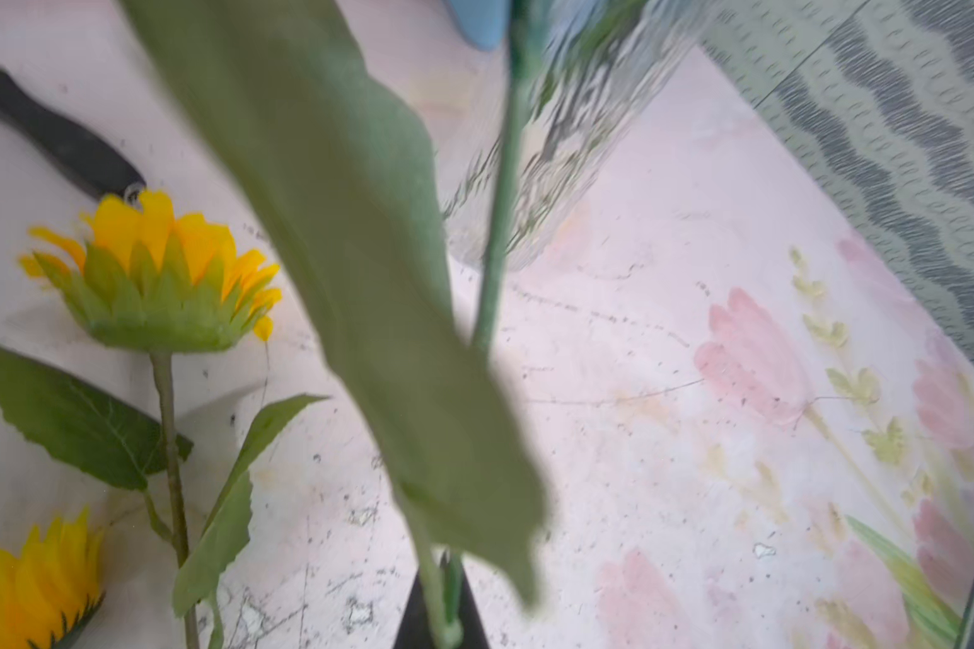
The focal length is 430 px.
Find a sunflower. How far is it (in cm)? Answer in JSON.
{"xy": [157, 288], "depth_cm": 15.8}
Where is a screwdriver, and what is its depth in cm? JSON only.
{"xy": [90, 162], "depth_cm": 20.2}
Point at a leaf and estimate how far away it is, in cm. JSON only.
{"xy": [90, 428], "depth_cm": 15.6}
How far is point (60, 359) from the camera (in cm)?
18.8
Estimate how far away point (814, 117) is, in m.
0.48
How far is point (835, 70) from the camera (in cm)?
44.9
